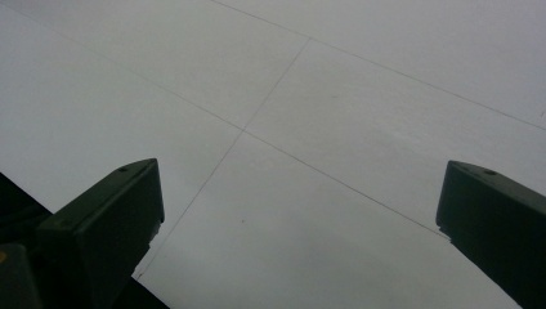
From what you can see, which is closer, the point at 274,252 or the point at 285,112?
the point at 274,252

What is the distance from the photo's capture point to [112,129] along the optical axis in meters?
0.199

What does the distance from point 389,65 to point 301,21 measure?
7.8 cm

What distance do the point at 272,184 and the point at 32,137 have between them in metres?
0.179

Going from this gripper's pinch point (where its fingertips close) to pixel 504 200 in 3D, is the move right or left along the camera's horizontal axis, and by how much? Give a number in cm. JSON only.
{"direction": "right", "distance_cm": 4.7}

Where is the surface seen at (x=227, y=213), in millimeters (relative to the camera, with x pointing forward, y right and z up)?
(170, -27, -36)

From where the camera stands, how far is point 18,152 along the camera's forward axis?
197 millimetres

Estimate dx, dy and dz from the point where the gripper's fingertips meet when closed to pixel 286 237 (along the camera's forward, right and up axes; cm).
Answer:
(5.0, -0.1, -4.2)

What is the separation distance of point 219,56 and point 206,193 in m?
0.109

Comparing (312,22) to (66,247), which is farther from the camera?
(312,22)

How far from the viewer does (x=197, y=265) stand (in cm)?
16.0

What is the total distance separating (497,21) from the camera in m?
0.209

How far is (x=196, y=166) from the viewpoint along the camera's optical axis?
183 millimetres

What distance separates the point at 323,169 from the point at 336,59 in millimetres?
87

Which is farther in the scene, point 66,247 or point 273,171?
point 273,171

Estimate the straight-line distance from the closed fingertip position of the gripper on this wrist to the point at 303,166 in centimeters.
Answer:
6.6

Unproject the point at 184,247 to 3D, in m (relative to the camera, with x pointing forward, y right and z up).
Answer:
(0.164, -0.051, -0.055)

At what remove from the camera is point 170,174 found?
18.3 centimetres

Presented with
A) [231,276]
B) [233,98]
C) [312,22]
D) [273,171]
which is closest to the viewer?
[231,276]

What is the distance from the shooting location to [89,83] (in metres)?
0.217

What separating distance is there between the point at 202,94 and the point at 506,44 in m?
0.223

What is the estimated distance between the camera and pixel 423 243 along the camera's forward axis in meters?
0.155

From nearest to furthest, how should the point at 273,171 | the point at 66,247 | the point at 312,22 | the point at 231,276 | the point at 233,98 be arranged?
the point at 66,247 → the point at 231,276 → the point at 273,171 → the point at 233,98 → the point at 312,22

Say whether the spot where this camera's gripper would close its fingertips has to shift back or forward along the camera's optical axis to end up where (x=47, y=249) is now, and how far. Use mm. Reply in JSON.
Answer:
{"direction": "back", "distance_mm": 57}

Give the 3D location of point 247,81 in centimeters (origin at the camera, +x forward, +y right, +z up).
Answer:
(20.6, -1.8, 5.3)

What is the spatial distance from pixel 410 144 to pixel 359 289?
0.304 ft

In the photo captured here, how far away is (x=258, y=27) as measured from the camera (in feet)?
0.739
